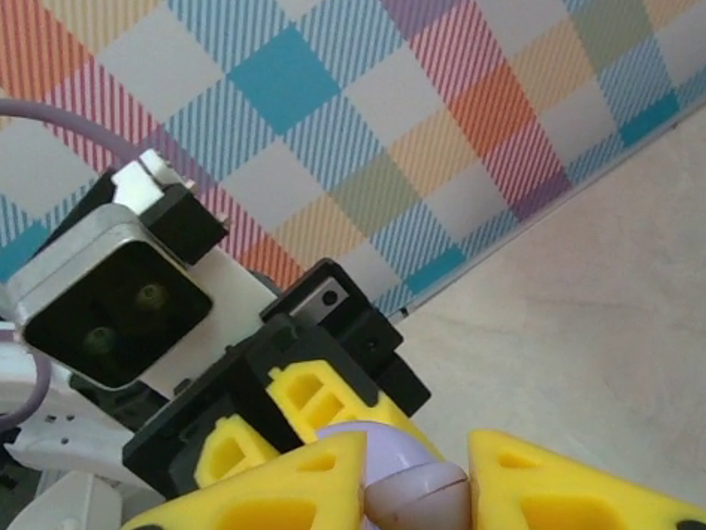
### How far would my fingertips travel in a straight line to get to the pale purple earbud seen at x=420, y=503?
About 1 centimeter straight-line.

